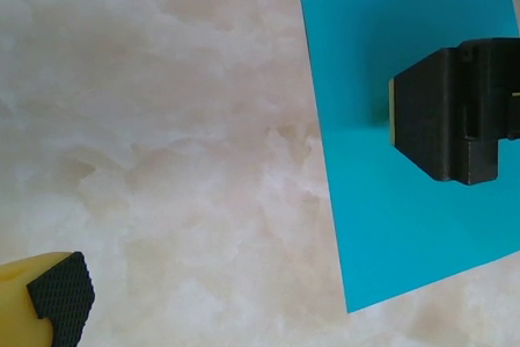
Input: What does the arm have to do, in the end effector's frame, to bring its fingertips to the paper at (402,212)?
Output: 5.2 centimeters right, then 9.4 centimeters down, then 13.9 centimeters forward
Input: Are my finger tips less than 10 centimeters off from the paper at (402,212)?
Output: nope
